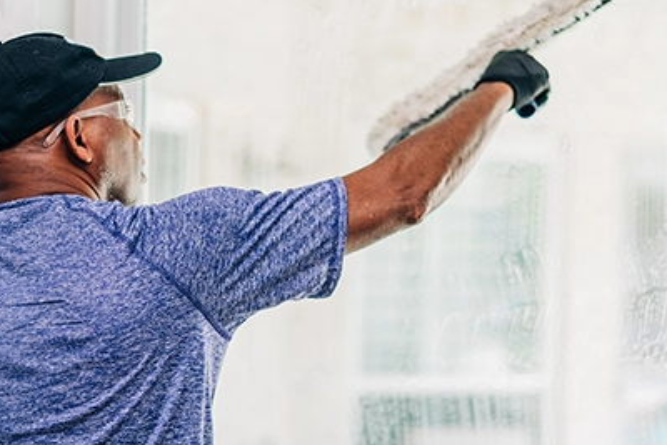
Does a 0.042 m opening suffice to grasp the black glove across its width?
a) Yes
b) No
b) No
